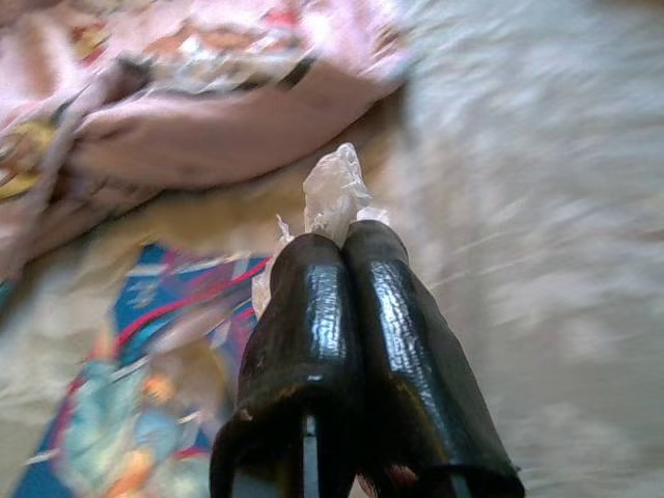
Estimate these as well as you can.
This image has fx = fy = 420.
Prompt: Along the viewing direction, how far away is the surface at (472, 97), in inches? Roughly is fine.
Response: About 16 inches.

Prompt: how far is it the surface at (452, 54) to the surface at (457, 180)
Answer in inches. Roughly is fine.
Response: About 8 inches.

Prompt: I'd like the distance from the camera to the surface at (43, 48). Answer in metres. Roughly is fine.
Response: About 0.49 metres.

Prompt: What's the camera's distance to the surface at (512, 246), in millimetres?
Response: About 279 millimetres.

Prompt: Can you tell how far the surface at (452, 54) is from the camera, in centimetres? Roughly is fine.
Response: About 45 centimetres.

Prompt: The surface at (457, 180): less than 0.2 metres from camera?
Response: No.

